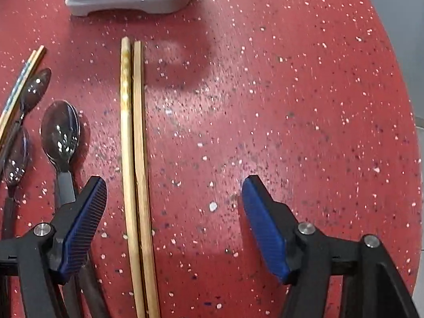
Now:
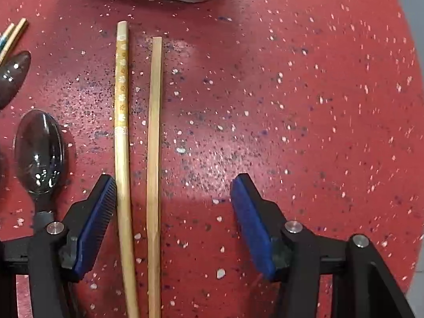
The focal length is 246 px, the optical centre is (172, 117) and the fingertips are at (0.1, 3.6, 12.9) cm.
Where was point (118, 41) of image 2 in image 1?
[123, 50]
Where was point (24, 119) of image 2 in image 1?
[49, 108]
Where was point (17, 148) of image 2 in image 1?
[43, 131]
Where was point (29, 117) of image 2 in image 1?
[53, 106]
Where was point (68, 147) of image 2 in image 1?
[84, 126]
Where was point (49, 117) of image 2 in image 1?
[68, 104]
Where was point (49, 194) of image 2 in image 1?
[68, 160]
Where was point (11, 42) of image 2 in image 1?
[34, 63]
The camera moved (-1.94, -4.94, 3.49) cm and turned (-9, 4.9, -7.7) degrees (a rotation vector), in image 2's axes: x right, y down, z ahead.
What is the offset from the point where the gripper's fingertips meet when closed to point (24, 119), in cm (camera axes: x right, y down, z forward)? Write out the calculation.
In image 1: (49, 108)
Lens distortion: noticeable, but triangulation still works here
Corrected for the turn = (49, 108) rotated by (9, -4.9, 7.7) degrees = (23, 48)
Shift in y = 48 − 119 = -71 px
Pixels from centre = 48 − 117 = -69 px
Depth = (focal length × move down − pixels from centre × move ahead) ÷ shift = (246 × (-4.94) − (-69) × 3.49) ÷ (-71) = (-1215.24 − (-240.81)) ÷ (-71) = -974.43 ÷ (-71) = 13.7 cm
Right of the camera ≈ -9.4 cm
Down from the camera ≈ 0.1 cm
From the fingertips = (right, down, depth) − fingertips = (-9.4, 0.1, 13.7) − (0.1, 3.6, 12.9) = (-9.5, -3.5, 0.8) cm
Between the fingers? no
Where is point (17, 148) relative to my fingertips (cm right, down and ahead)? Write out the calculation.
In image 1: (43, 131)
Lens distortion: too large to triangulate
Depth ≈ 12.3 cm
Right of the camera ≈ -9.1 cm
Down from the camera ≈ 1.8 cm
From the fingertips = (right, down, depth) − fingertips = (-9.1, 1.8, 12.3) − (0.1, 3.6, 12.9) = (-9.2, -1.8, -0.6) cm
Between the fingers? no
